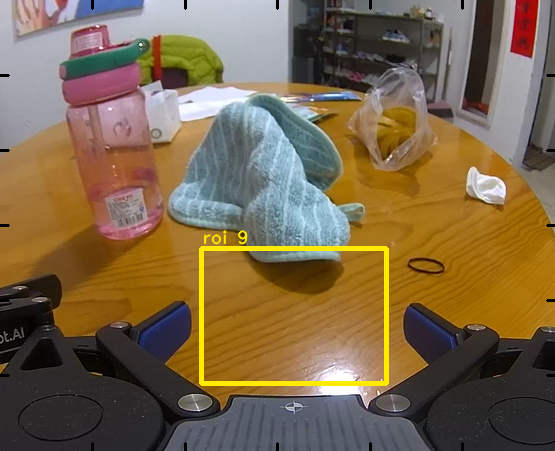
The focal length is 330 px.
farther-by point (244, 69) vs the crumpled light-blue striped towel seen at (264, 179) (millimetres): 1472
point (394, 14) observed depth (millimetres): 2450
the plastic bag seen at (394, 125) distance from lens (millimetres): 407
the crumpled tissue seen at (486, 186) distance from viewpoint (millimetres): 335
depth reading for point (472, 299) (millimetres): 220
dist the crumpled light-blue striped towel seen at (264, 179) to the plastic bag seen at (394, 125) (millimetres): 238
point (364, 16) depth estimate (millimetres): 2873
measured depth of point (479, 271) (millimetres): 243
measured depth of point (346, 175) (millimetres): 386
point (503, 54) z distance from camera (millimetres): 1886
